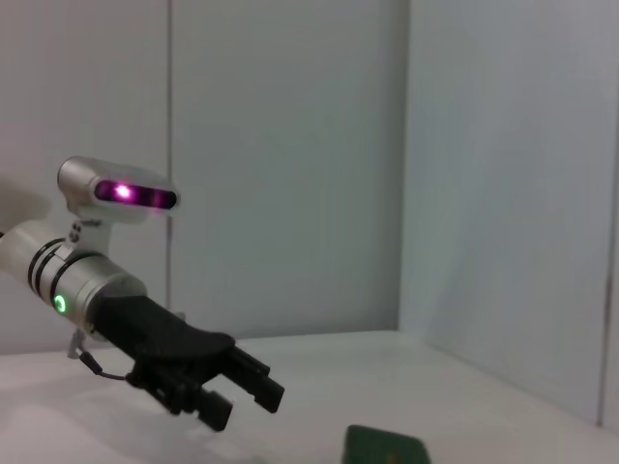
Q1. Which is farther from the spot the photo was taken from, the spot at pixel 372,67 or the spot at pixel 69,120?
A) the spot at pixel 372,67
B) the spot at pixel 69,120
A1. A)

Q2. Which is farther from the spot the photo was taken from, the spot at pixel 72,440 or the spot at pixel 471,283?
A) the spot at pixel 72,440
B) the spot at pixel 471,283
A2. B)

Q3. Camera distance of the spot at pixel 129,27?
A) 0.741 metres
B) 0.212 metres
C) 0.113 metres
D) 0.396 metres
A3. A)

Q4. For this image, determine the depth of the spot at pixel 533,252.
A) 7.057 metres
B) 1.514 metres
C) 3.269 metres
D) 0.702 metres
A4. D)

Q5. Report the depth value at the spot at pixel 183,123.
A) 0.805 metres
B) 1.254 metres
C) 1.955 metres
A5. A)

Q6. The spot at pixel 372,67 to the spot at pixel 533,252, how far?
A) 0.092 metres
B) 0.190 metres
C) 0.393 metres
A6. C)

